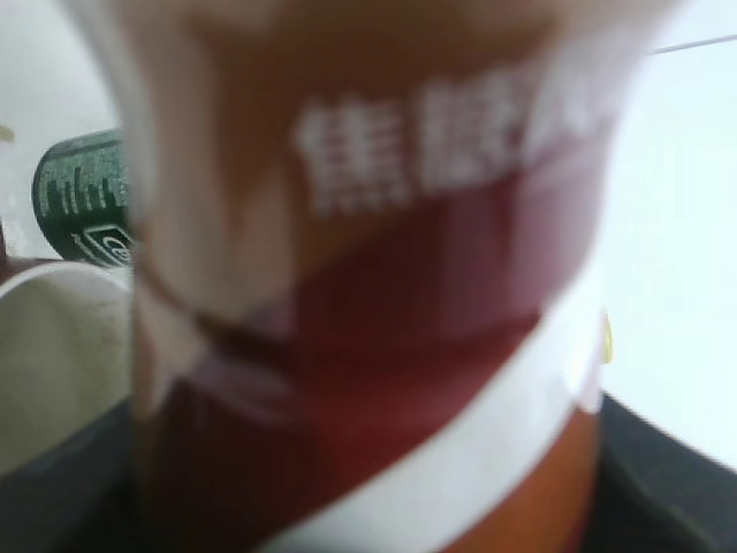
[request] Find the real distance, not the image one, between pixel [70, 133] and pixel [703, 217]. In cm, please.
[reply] 39.4 cm
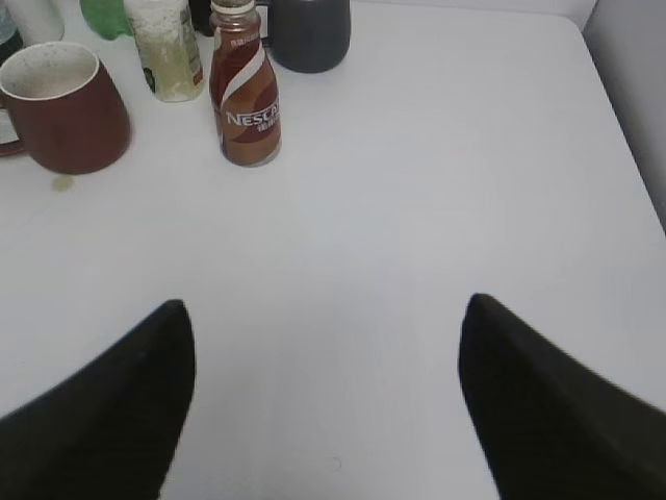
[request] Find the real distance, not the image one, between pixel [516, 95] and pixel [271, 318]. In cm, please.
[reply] 35.1 cm
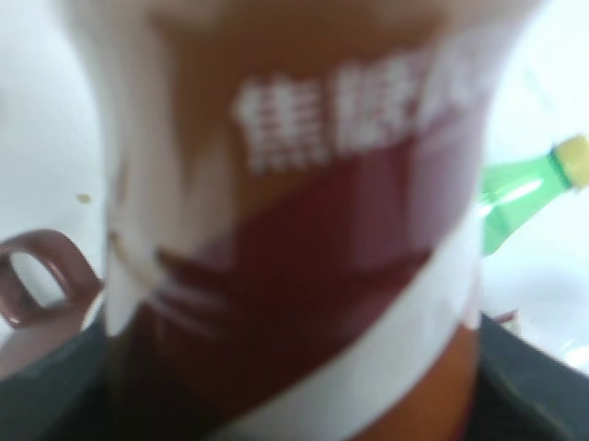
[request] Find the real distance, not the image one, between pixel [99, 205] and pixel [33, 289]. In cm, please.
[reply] 6.9 cm
